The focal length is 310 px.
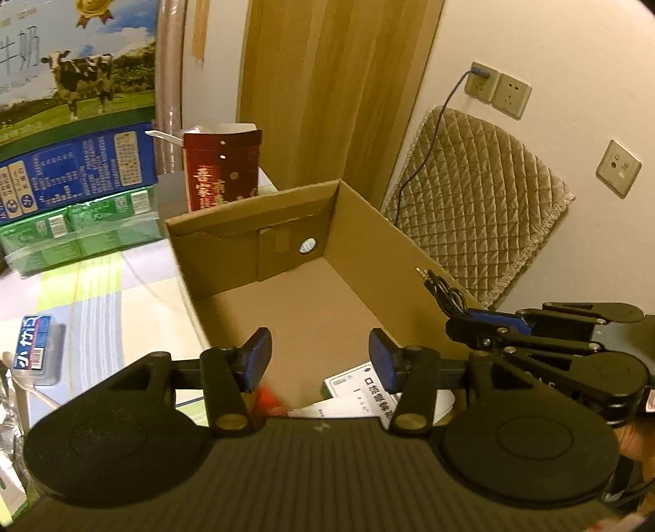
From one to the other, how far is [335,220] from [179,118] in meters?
1.111

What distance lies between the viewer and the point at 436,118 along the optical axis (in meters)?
0.643

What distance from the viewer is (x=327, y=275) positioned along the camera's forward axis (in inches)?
16.38

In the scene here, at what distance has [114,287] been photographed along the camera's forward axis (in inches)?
13.21

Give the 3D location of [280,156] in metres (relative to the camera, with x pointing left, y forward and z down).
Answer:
(0.089, 0.653, -0.234)

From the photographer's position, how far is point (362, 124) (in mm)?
707

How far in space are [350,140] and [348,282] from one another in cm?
46.1

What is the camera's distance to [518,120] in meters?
0.516

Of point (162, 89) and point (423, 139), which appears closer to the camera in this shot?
point (423, 139)

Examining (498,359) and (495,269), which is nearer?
(498,359)

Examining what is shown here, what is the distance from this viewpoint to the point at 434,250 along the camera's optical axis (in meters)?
0.738

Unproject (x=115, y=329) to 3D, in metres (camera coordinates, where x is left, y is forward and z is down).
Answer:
(0.242, 0.296, 0.082)

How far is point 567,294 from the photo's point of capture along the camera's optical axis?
1.708 feet

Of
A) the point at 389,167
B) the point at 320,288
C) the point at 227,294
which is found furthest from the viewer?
the point at 389,167

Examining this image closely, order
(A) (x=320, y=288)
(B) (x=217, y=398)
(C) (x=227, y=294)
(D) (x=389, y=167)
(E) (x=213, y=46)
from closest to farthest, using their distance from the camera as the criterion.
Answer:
(B) (x=217, y=398)
(C) (x=227, y=294)
(A) (x=320, y=288)
(E) (x=213, y=46)
(D) (x=389, y=167)

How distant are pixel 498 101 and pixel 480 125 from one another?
8.0 cm

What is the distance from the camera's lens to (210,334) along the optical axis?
31.8 cm

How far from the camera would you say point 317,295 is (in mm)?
389

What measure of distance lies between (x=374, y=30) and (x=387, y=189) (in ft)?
1.635

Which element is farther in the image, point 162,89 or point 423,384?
point 162,89

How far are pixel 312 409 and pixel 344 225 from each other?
22.4 cm

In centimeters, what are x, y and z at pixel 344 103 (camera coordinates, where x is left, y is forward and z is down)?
(-5.6, 63.7, -36.3)

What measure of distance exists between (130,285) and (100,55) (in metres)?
0.286
